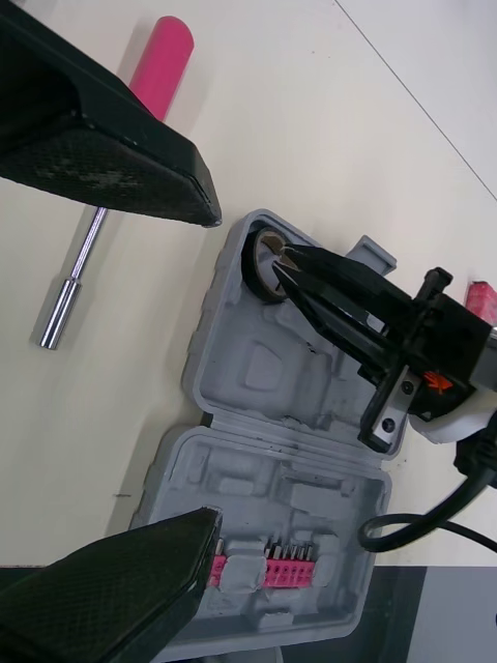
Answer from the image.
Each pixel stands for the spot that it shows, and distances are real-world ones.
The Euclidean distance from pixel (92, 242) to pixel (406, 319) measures 155 mm.
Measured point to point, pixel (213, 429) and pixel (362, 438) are 83 mm apart.
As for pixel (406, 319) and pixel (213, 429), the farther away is pixel (213, 429).
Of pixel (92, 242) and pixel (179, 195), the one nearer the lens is pixel (179, 195).
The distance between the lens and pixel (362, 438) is 174 mm.
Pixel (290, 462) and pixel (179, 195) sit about 215 mm from each other.
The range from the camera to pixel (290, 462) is 260 mm.
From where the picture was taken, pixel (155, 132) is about 66 mm away.
